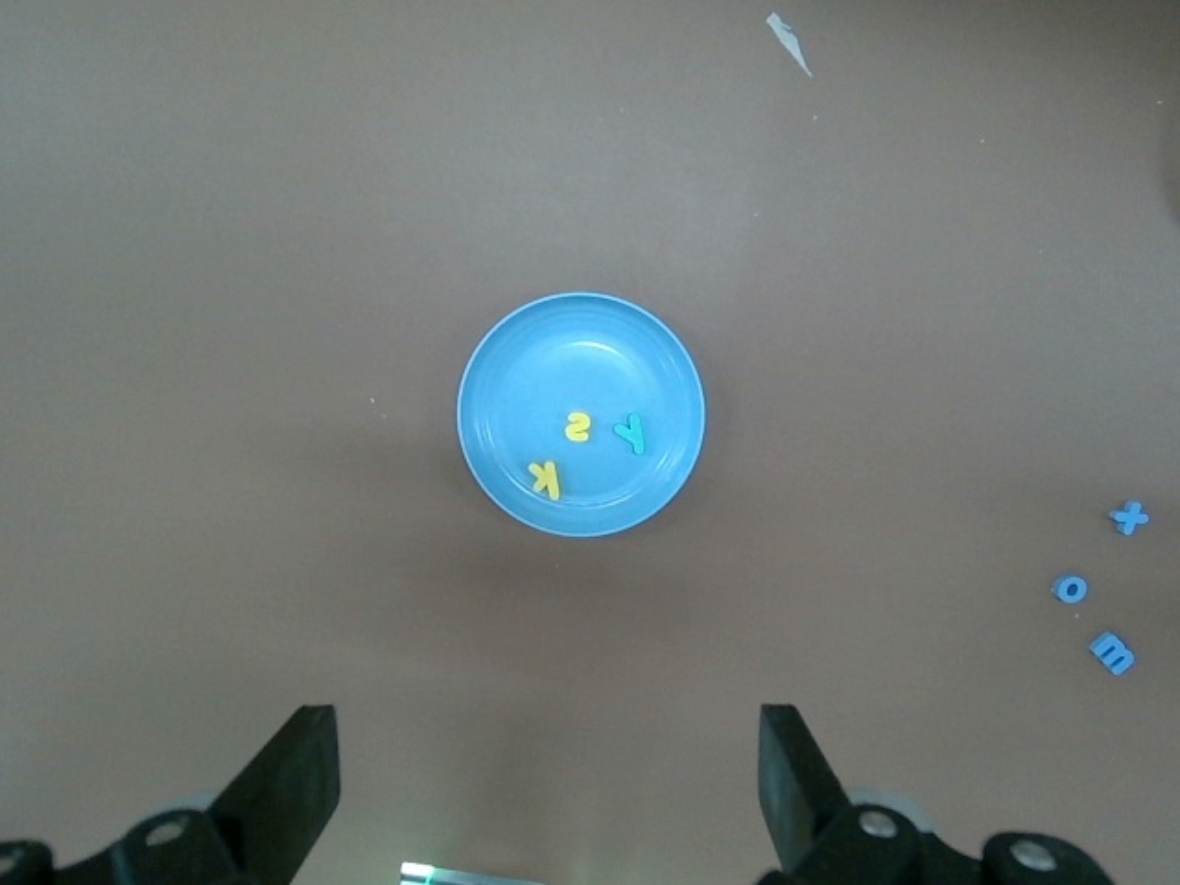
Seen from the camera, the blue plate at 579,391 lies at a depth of 58.7 centimetres.
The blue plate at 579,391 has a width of 19.7 centimetres.
